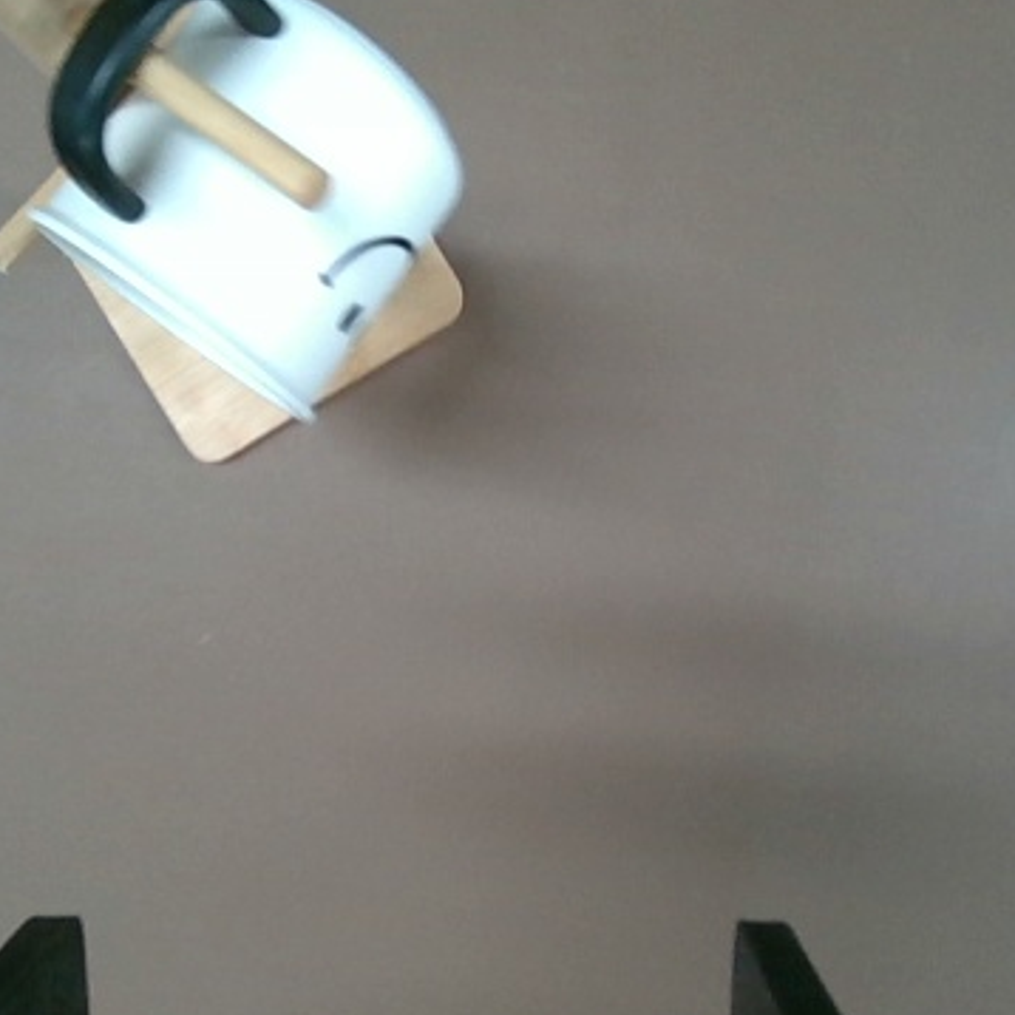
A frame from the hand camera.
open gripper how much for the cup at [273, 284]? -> Probably around 10.3 cm.
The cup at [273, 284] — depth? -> 28.1 cm or so.
